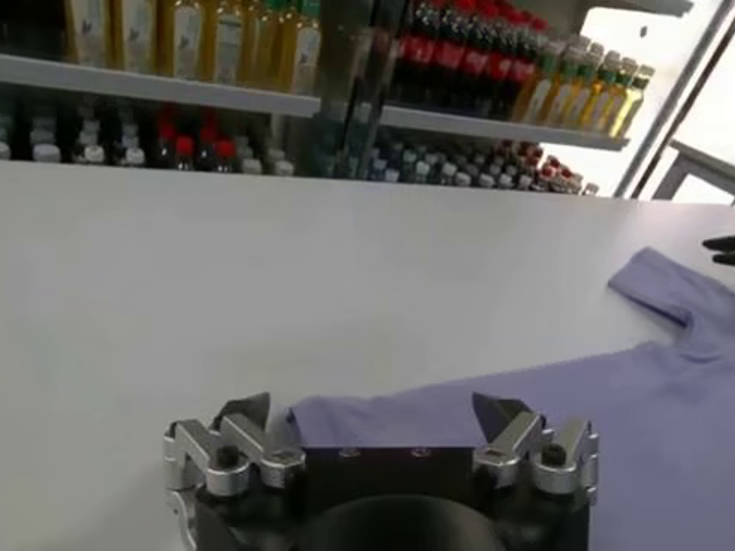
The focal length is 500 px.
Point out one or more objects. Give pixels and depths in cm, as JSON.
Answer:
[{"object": "shirt", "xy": [674, 434], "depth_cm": 28.5}]

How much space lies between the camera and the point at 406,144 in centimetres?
130.3

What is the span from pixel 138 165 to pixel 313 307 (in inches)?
28.60

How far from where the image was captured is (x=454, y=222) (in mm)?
456

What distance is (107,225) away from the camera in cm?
30.5

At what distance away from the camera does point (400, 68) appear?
1029 mm

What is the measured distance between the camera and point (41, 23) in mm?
720

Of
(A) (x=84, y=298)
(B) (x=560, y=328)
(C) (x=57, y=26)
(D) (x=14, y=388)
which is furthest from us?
(C) (x=57, y=26)

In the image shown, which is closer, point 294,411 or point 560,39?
point 294,411

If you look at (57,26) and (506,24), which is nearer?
(57,26)

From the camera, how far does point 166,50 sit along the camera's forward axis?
0.808 m

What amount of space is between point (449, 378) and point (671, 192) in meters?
1.358

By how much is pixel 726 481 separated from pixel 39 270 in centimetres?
38.1

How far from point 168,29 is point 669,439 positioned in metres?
0.865

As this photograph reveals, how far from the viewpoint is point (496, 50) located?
111.0 cm

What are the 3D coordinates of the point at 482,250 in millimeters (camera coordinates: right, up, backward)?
(97, 21, -424)

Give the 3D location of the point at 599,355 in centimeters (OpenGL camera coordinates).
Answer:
(15.5, -5.4, -33.6)

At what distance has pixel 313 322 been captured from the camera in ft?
0.930
